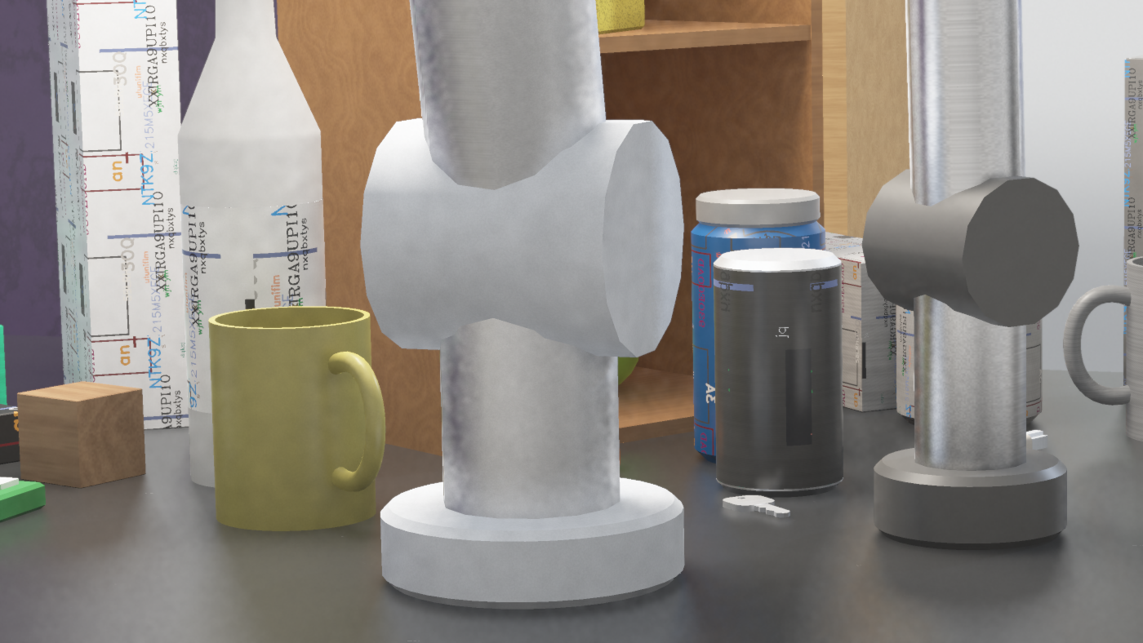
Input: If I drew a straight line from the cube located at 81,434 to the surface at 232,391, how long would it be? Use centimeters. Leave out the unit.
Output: 15
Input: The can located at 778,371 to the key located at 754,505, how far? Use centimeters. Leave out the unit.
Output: 7
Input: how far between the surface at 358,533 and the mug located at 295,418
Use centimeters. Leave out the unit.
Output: 6
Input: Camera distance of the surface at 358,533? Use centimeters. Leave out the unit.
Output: 149
